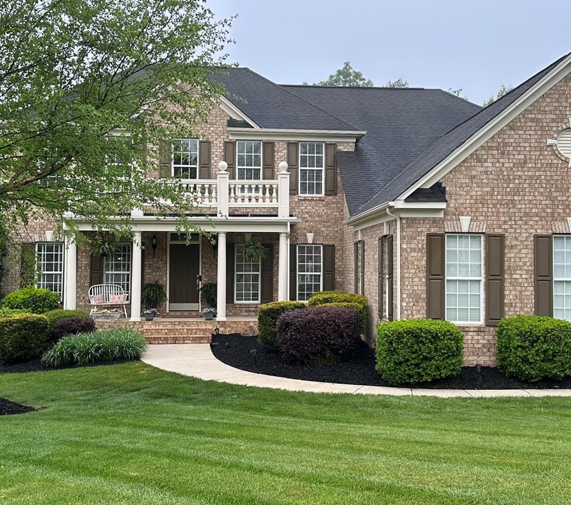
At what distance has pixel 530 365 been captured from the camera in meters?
12.7

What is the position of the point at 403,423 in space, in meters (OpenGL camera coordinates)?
(1.67, -2.39, -9.30)

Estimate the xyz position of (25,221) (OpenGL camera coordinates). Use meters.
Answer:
(-4.25, 0.51, -10.92)

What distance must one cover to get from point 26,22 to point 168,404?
247 inches

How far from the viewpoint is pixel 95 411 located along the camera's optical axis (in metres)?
10.4

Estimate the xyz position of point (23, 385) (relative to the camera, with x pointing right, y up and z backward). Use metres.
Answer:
(-5.36, -2.70, -13.81)

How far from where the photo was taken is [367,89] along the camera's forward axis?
1023 inches

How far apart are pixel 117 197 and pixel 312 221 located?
10.9 metres

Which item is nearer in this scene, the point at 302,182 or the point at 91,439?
the point at 91,439

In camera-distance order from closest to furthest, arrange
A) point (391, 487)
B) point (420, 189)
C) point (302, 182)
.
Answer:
1. point (391, 487)
2. point (420, 189)
3. point (302, 182)

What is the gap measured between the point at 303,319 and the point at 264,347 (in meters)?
2.94

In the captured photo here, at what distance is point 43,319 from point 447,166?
424 inches

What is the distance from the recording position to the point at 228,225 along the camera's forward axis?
1963 cm

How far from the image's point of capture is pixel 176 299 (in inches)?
862

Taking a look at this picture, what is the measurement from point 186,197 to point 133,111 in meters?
5.94

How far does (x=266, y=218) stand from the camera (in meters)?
19.7

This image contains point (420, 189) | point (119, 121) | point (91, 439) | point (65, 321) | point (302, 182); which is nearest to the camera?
point (91, 439)

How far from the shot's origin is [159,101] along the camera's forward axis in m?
11.4

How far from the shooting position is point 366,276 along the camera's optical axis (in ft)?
57.3

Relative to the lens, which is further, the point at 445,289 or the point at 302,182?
the point at 302,182

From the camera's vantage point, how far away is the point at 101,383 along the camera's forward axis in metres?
13.4

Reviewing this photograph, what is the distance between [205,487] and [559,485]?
296 centimetres

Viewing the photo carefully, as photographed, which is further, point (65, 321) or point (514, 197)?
point (65, 321)
